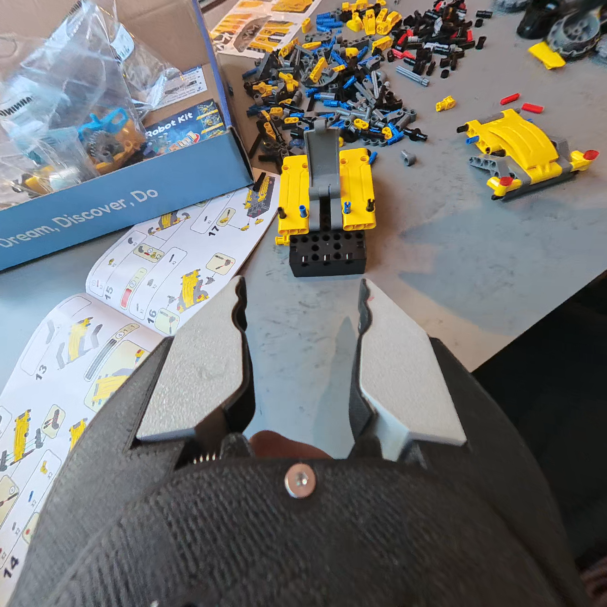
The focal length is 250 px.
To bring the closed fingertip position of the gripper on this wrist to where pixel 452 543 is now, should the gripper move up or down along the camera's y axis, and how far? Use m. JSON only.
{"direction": "down", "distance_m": 0.055}

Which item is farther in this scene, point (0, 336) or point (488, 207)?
point (0, 336)

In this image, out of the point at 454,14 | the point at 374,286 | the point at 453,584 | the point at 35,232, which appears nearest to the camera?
the point at 453,584

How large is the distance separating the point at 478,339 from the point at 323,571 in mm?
179

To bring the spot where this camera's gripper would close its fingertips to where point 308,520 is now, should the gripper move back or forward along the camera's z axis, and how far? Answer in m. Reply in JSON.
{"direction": "back", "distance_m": 0.108}

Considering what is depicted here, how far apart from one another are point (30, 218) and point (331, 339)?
268mm

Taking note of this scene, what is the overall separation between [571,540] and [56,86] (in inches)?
21.78

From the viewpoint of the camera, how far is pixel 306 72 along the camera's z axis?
0.916ft

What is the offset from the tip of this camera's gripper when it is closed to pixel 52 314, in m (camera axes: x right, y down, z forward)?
(-0.209, 0.024, 0.060)

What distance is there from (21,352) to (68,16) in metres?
0.336

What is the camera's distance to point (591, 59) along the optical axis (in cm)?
24.2

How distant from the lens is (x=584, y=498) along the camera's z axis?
204mm

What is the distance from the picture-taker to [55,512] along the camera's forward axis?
49 millimetres

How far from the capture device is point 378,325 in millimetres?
97

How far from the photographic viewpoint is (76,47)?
0.842 feet

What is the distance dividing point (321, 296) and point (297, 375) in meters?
0.063

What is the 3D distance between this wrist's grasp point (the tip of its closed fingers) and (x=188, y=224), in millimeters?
155

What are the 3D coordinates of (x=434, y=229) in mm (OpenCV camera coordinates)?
(107, -60, 207)

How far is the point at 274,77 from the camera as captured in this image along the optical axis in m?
0.298

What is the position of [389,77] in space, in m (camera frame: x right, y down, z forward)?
(0.092, -0.244, 0.275)

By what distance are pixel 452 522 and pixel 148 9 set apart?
477 mm

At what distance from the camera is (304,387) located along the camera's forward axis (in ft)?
0.593

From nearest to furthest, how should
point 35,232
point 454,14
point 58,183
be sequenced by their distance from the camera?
1. point 58,183
2. point 35,232
3. point 454,14

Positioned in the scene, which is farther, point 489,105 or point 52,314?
point 489,105

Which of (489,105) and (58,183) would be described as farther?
(489,105)

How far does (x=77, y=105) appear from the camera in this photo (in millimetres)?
226

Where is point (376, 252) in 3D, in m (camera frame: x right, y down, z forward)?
(0.060, -0.042, 0.208)
